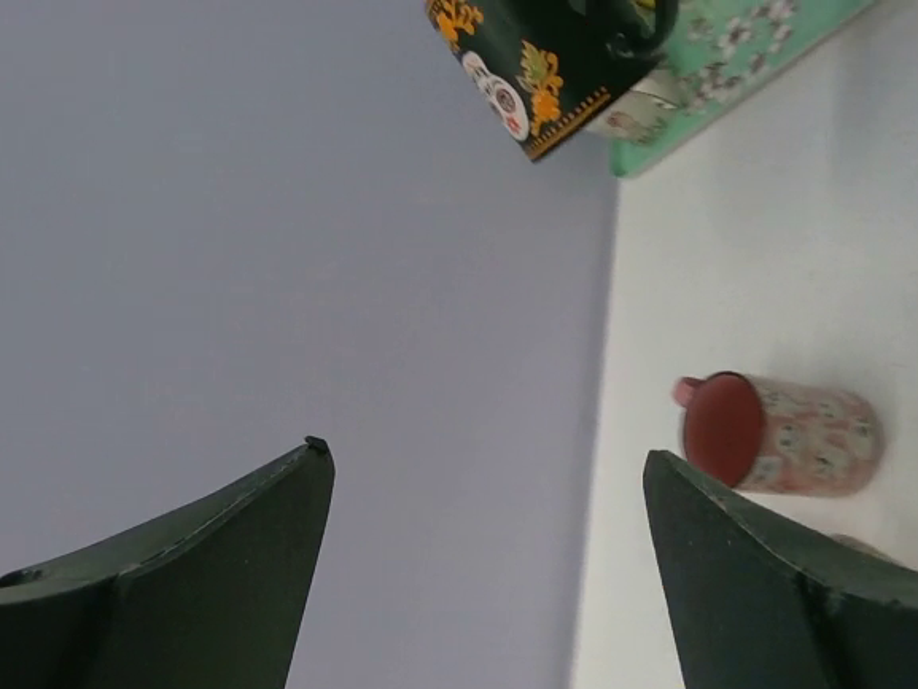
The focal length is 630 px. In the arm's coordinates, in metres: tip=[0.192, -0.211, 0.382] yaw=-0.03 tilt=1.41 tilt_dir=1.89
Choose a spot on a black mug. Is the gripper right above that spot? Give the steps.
Black mug: at (533, 64)
Going straight down, the gripper lands: right of the picture
Error right in the picture: about -0.105 m
Error up in the picture: about 0.242 m
Picture right, in the arm's axes = (cos(yaw), sin(yaw)) = (cos(-0.03), sin(-0.03)) = (1.000, -0.030)
Picture up, in the arm's axes = (-sin(yaw), cos(yaw)) = (0.030, 1.000)
Move = error right * picture right + error up * picture up = -0.105 * (1.000, -0.030) + 0.242 * (0.030, 1.000) = (-0.098, 0.245) m
Goal = tip + move = (0.192, -0.211) + (-0.098, 0.245) = (0.094, 0.034) m
Length of the move = sqrt((-0.098)^2 + 0.245^2) = 0.264 m
Lined up (within 0.02 m)? 0.264 >= 0.02, so no
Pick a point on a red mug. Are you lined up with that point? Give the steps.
Red mug: at (780, 435)
Going straight down, the gripper lands: right of the picture
Error right in the picture: about -0.152 m
Error up in the picture: about 0.066 m
Picture right, in the arm's axes = (cos(yaw), sin(yaw)) = (cos(-0.03), sin(-0.03)) = (1.000, -0.030)
Picture up, in the arm's axes = (-sin(yaw), cos(yaw)) = (0.030, 1.000)
Move = error right * picture right + error up * picture up = -0.152 * (1.000, -0.030) + 0.066 * (0.030, 1.000) = (-0.150, 0.071) m
Goal = tip + move = (0.192, -0.211) + (-0.150, 0.071) = (0.042, -0.140) m
Length of the move = sqrt((-0.150)^2 + 0.071^2) = 0.166 m
Lined up (within 0.02 m)? 0.166 >= 0.02, so no
